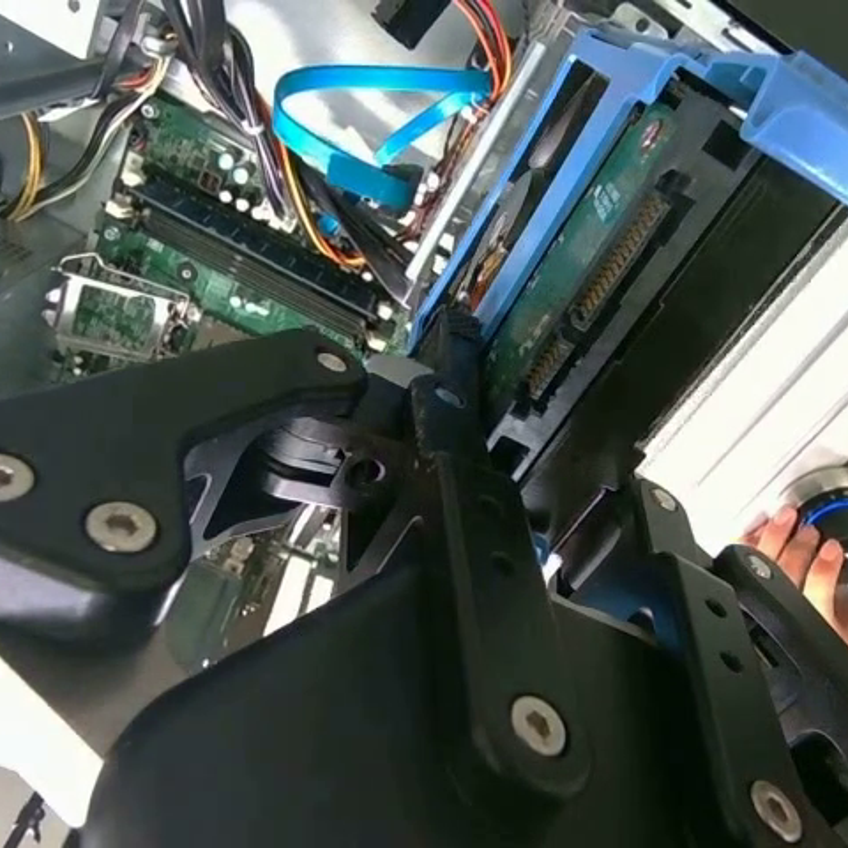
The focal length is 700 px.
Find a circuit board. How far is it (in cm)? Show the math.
Location: (615, 246)
Edge pixels: (490, 412), (676, 124)
Span in pixels = √((676 − 490)² + (412 − 124)²) = 343 px
Physical span ≈ 5.8 cm
Distance from the camera = focal length × physical span / span in pixels = 700 × 5.8 / 343 = 11.8 cm
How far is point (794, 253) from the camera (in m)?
0.109
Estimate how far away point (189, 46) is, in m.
0.268
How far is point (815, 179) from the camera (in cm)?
9.9
